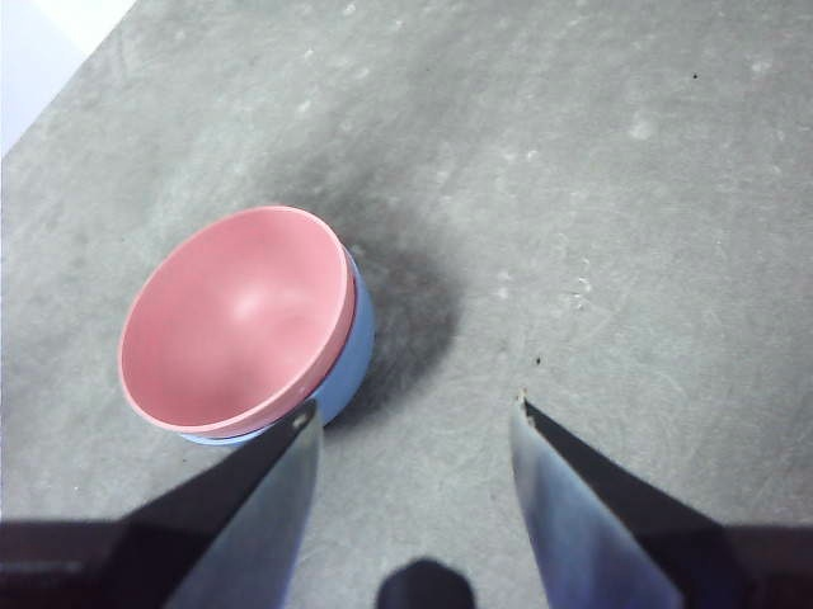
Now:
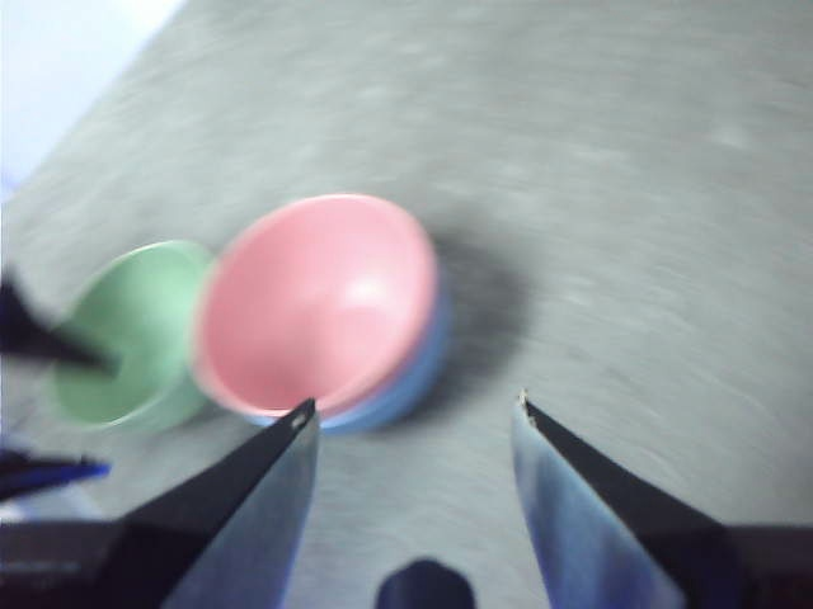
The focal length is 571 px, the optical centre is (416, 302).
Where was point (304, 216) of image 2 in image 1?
[227, 228]
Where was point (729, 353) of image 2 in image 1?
[645, 336]
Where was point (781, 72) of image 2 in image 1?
[685, 67]
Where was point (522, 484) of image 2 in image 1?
on the gripper
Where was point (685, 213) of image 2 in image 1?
[600, 206]
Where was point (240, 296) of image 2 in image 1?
[165, 312]
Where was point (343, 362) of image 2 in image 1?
[277, 373]
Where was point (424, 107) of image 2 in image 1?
[353, 118]
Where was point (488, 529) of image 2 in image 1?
[423, 529]
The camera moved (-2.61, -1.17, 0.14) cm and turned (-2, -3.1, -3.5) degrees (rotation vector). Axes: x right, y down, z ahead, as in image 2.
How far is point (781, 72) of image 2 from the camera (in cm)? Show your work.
Same point in image 1: (685, 67)
Lens distortion: small
With the camera's turn undone = (685, 67) rotated by (2, 3.1, 3.5) degrees = (743, 55)
Shift in x = 743 - 781 = -38 px
Pixels from centre = 743 - 416 = 327 px
Depth = (focal length × move right - pixels from centre × move ahead) / shift = (571 × (-2.61) - 327 × 0.14) / (-38) = (-1490.31 - 45.78) / (-38) = -1536.09 / (-38) = 40.4 cm
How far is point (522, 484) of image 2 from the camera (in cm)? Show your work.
Same point in image 1: it moves with the camera, so can't triangulate
Depth by eye ≈ 12.0 cm
